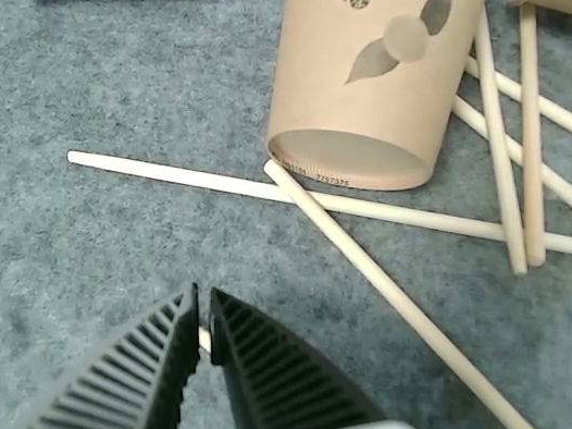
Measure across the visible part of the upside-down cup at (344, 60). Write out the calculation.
Physical span ~ 5.2 cm
Edges: (279, 51), (460, 77)
Apparent span = sqrt((460 - 279)**2 + (77 - 51)**2) = 183 px
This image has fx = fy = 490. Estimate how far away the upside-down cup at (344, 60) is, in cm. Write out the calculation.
Depth = focal length * physical span / apparent span = 490 * 5.2 / 183 = 13.9 cm
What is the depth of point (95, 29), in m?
0.207
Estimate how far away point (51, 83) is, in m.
0.199
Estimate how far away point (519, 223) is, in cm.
15.7
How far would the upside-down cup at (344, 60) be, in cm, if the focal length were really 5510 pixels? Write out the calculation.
Depth = focal length * physical span / apparent span = 5510 * 5.2 / 183 = 156.6 cm
